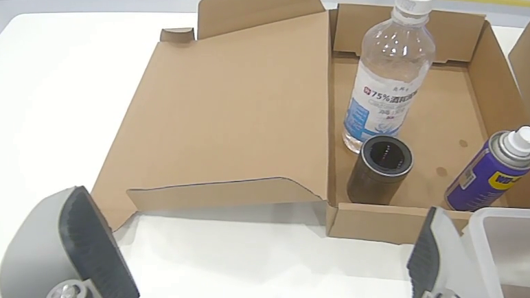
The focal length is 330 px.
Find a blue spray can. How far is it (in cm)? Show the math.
Position in the image: (490, 167)
Edges: (478, 152), (509, 187)
Apparent size = √((509 − 478)² + (187 − 152)²) = 47 px
Actual size ≈ 4.3 cm
Distance from the camera = focal length × actual size / apparent size = 330 × 4.3 / 47 = 30.2 cm
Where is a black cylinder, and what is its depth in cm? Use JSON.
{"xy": [381, 167], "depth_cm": 30.7}
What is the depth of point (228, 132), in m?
0.376
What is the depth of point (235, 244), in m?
0.348
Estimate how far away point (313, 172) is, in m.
0.314
